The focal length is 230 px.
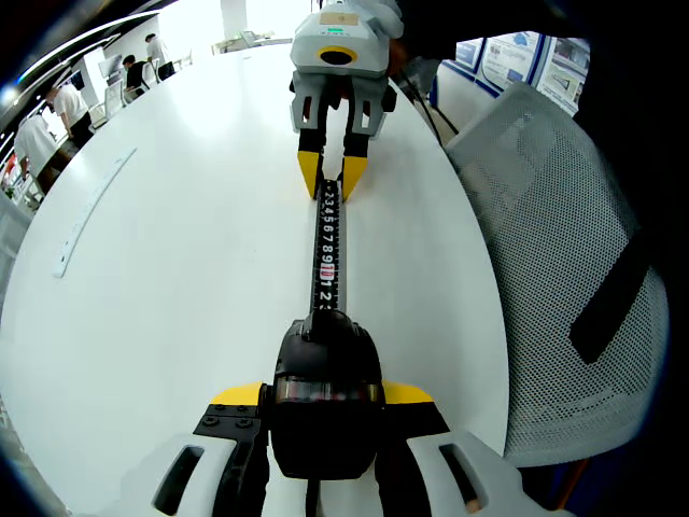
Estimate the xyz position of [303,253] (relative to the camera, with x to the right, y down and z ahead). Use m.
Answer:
(-0.027, -0.016, 0.196)

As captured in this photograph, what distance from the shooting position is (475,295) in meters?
0.19

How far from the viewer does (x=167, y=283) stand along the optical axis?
0.572ft

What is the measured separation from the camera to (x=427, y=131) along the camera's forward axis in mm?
318

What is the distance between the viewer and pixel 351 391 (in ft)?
0.24

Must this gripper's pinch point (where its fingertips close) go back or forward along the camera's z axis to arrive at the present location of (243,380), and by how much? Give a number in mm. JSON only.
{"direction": "forward", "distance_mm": 31}

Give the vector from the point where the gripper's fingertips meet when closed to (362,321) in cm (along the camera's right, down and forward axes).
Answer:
(1.8, -2.0, 5.7)

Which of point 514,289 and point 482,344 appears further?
point 514,289

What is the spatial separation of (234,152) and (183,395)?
29.3 centimetres

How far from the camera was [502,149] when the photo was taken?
21.5 cm

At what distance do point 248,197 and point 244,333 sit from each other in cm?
14.2

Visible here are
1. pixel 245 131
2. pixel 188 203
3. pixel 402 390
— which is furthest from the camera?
pixel 245 131

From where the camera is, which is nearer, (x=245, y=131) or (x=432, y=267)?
(x=432, y=267)

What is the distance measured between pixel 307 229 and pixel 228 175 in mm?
134

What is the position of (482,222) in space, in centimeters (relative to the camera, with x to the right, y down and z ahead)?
(20.0, -6.7, 25.7)

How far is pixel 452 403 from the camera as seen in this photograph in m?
0.14

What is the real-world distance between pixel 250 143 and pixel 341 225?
197 millimetres

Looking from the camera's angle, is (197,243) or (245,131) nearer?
(197,243)

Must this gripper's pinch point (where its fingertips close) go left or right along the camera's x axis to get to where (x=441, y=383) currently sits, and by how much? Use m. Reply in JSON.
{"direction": "right", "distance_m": 0.082}

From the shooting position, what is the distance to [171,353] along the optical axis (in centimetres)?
14.8

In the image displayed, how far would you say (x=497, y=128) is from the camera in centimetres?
21.2

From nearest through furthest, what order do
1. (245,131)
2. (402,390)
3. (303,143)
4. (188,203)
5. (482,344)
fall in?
1. (402,390)
2. (482,344)
3. (303,143)
4. (188,203)
5. (245,131)

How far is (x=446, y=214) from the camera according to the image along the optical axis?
0.752 ft

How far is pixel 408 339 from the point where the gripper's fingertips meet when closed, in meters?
0.08

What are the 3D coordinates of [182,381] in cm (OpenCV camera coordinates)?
(-12.3, 8.9, 13.9)

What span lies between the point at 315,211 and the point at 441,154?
0.748ft

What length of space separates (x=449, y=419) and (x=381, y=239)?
6.71 inches
